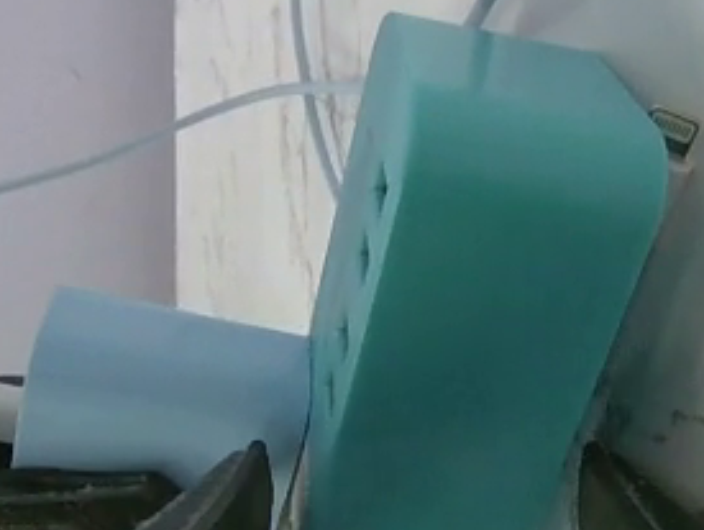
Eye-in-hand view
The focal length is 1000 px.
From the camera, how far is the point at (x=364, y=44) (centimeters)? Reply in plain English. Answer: The image puts the point at (x=364, y=44) at a depth of 24.3 cm.
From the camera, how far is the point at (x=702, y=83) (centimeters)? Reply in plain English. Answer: The image puts the point at (x=702, y=83) at a depth of 12.4 cm.
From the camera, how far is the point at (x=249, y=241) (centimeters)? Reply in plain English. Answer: The image puts the point at (x=249, y=241) at a depth of 37.4 cm.
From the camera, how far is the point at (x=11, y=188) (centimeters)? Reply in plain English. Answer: The image puts the point at (x=11, y=188) at a depth of 55.9 cm.
